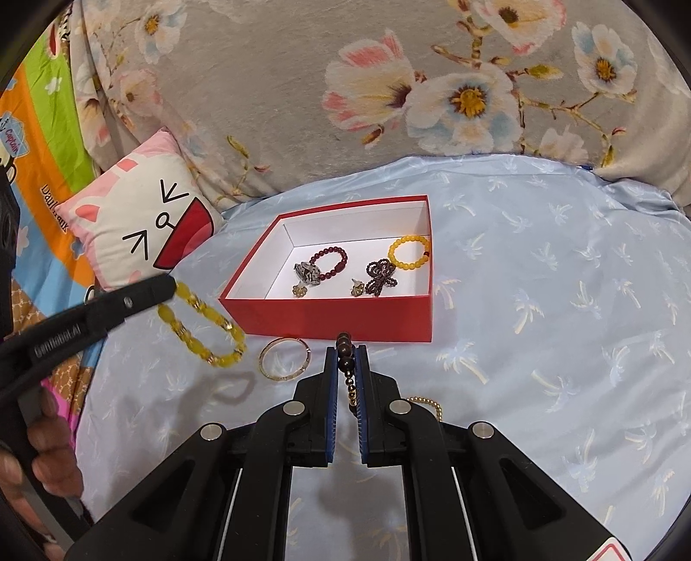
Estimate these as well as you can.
distance camera to the surface at (521, 229): 12.5 inches.
farther from lens, the surface at (458, 158) or the surface at (506, 99): The surface at (458, 158).
the surface at (518, 420) z-depth: 6.5 inches.
the surface at (170, 335) depth value: 14.2 inches.
the surface at (265, 371) distance from lens: 10.7 inches.
Euclidean distance the surface at (316, 192) to the surface at (170, 335): 15.7 inches.
the surface at (316, 192) depth estimate: 21.2 inches.
